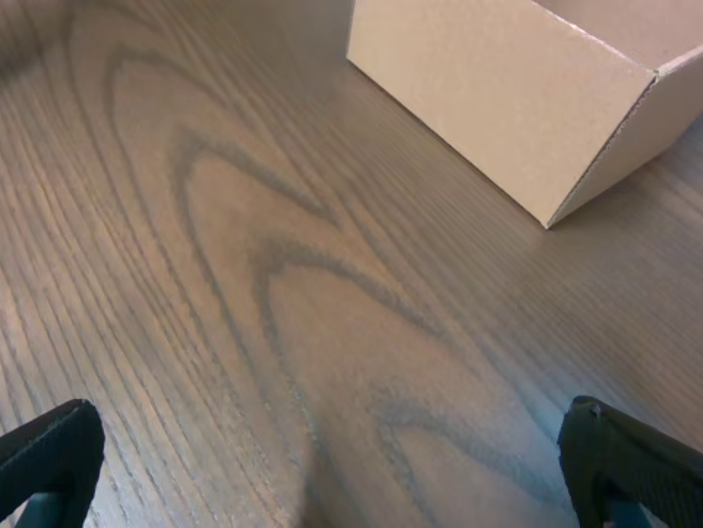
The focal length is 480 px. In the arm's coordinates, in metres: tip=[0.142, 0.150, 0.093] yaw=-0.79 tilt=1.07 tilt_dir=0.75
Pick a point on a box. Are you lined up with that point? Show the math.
Box: pixel (558, 87)
Going straight down, the gripper lands at: (306, 518)
Offset right in the image ~ 0.112 m
Offset up in the image ~ 0.174 m
Image right, in the arm's axes = (cos(yaw), sin(yaw)) = (cos(-0.79), sin(-0.79)) = (0.704, -0.710)
Image up, in the arm's axes = (-sin(yaw), cos(yaw)) = (0.710, 0.704)
Move = offset right * image right + offset up * image up = 0.112 * (0.704, -0.710) + 0.174 * (0.710, 0.704) = (0.202, 0.043) m
New position = tip + move = (0.142, 0.150) + (0.202, 0.043) = (0.344, 0.193) m
Distance to move = sqrt(0.202**2 + 0.043**2) = 0.207 m
Lined up (within 0.02 m)? 0.207 >= 0.02, so no
